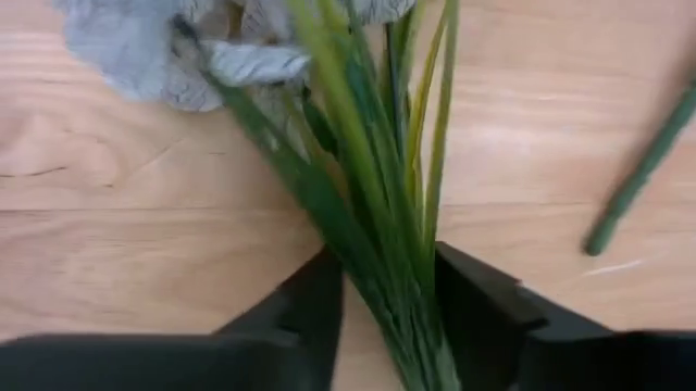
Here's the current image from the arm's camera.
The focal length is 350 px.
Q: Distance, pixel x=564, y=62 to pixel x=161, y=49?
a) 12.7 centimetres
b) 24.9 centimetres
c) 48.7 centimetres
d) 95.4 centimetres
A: a
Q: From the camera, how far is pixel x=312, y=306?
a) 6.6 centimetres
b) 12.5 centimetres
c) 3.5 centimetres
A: a
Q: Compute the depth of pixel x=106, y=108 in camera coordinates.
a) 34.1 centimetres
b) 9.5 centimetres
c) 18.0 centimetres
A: b
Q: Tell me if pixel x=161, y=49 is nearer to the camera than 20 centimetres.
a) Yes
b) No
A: a
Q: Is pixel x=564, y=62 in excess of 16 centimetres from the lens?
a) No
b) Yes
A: a
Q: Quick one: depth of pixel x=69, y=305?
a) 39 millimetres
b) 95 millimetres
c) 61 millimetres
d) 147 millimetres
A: b
